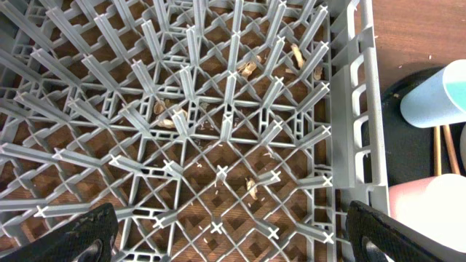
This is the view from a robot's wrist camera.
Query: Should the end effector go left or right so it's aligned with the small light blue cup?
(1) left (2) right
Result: 2
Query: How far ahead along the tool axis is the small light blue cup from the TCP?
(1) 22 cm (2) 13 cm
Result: 1
